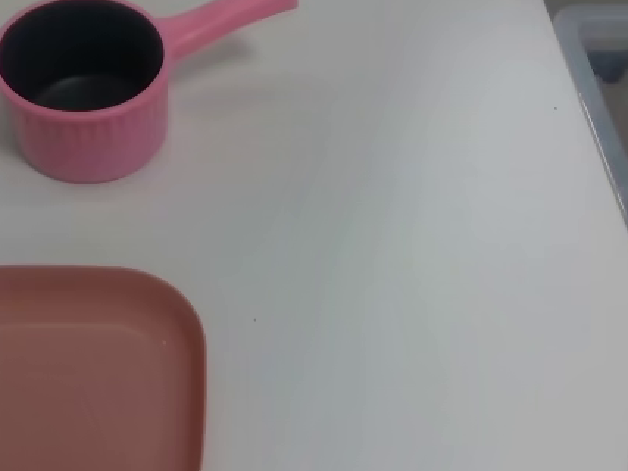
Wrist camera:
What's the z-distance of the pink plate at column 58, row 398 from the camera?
38.7 cm
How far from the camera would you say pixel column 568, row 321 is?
43.8 cm
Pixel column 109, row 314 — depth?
41.0 cm
